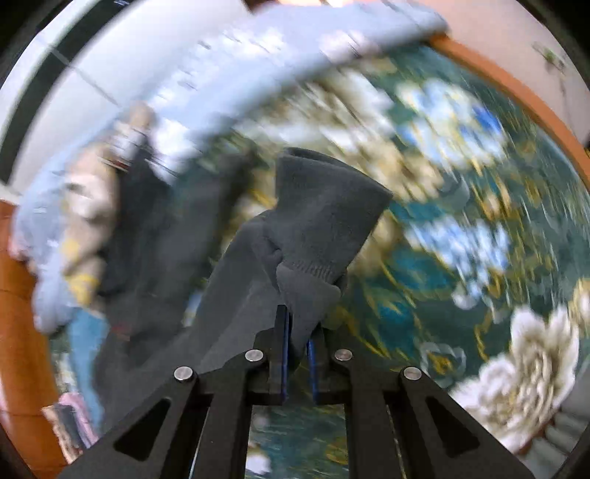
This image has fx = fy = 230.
Prompt: please estimate depth for the spot at (294, 423)
a. 372 millimeters b. 218 millimeters
Response: b.

Prompt: Quick one: depth of the spot at (106, 310)?
a. 160 millimeters b. 347 millimeters c. 753 millimeters d. 73 millimeters
Response: b.

Prompt: How far from the camera would you say the spot at (352, 137) is?
a. 2310 millimeters b. 301 millimeters c. 594 millimeters d. 1171 millimeters
Response: b.

Prompt: Of the spot at (241, 170) and the spot at (207, 73), which has the smaller depth?
a. the spot at (207, 73) b. the spot at (241, 170)
Response: b.

Prompt: Let me know the depth of the spot at (103, 242).
a. 192 millimeters b. 327 millimeters
Response: b.

Prompt: What depth does the camera see the spot at (205, 157) at?
a. 214 millimeters b. 394 millimeters c. 117 millimeters
Response: b.

Prompt: Based on this photo, what's the distance between the spot at (241, 170) and the spot at (106, 310)?
a. 408 millimeters b. 217 millimeters c. 765 millimeters
Response: a.

Prompt: how far between the spot at (294, 423) and the spot at (207, 73)
a. 2698 millimeters b. 5079 millimeters c. 761 millimeters d. 1433 millimeters
Response: c.

